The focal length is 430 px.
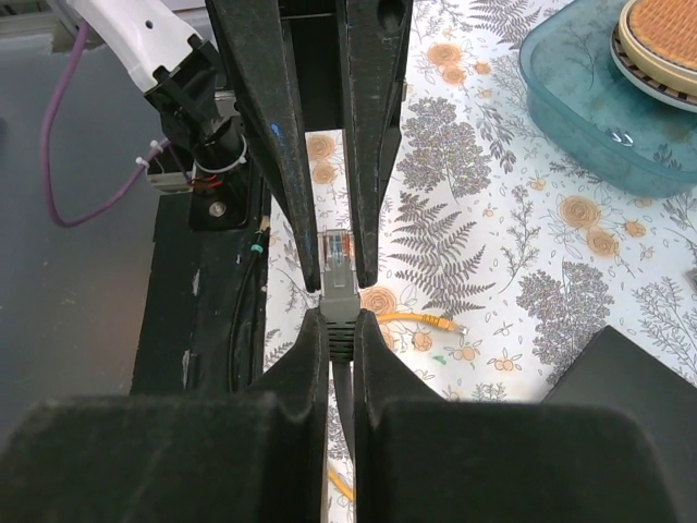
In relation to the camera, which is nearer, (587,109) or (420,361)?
(420,361)

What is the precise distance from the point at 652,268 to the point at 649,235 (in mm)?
37

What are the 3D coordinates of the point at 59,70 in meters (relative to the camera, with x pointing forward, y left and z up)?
(0.641, 0.439, 0.297)

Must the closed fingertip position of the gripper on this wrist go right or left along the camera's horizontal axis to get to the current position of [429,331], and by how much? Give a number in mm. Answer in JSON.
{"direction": "right", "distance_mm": 79}

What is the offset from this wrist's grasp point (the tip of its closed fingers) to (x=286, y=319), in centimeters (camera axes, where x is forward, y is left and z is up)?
(28.4, 6.1, -3.5)

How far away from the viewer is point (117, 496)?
0.030m

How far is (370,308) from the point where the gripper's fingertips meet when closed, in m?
0.282

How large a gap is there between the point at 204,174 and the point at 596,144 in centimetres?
41.9

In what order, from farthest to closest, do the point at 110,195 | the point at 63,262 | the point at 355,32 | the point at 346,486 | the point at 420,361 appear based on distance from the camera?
the point at 110,195 → the point at 63,262 → the point at 420,361 → the point at 346,486 → the point at 355,32

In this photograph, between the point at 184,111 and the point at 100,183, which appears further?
the point at 100,183

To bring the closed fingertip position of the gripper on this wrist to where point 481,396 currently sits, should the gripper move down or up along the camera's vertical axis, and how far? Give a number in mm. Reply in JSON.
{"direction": "down", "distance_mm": 98}

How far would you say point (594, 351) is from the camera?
1.201ft

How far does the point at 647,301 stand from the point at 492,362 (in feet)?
0.532

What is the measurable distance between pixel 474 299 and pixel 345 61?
33.7 centimetres

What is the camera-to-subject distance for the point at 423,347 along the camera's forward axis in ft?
1.339

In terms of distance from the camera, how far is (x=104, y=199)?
0.526m

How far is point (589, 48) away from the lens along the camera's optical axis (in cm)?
54.9

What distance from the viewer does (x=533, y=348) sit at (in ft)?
1.304

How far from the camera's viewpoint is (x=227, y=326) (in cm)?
43.9

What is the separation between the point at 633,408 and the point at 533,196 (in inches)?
8.99

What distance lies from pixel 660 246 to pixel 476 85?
0.932 feet

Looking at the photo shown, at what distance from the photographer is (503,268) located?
0.434 metres

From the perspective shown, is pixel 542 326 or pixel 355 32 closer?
pixel 355 32

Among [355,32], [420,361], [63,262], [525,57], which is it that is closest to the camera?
[355,32]

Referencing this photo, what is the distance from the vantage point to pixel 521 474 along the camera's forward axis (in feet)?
0.102

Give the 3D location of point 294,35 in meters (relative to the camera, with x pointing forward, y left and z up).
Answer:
(0.147, 0.019, 0.080)

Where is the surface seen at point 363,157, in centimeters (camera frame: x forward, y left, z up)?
(12.8, -0.4, 3.3)
